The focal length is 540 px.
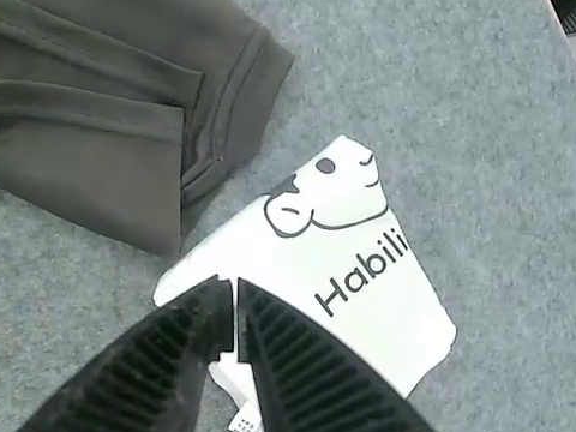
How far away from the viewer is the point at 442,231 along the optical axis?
0.372 m

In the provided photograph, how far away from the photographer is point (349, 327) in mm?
324

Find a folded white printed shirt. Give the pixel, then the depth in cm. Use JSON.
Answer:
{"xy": [334, 264], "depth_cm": 31.7}

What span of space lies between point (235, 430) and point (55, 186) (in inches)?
6.31

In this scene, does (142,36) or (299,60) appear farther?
(299,60)

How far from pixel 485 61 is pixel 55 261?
11.51 inches

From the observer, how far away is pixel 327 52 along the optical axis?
31.6cm

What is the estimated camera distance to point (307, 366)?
103 millimetres

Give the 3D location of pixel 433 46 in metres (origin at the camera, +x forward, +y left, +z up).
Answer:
(0.348, -0.091, 0.106)

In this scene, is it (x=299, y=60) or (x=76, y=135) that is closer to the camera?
(x=76, y=135)

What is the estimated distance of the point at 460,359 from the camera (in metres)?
0.395

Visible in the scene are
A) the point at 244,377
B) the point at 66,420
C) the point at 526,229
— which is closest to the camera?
the point at 66,420

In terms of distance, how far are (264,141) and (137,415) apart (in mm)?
231

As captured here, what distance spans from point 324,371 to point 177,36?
0.218 meters

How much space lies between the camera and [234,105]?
0.961 ft

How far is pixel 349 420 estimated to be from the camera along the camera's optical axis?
0.294 ft

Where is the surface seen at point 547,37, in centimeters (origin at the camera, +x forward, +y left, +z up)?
(38.7, -17.9, 12.3)

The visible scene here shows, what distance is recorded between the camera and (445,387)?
393 millimetres
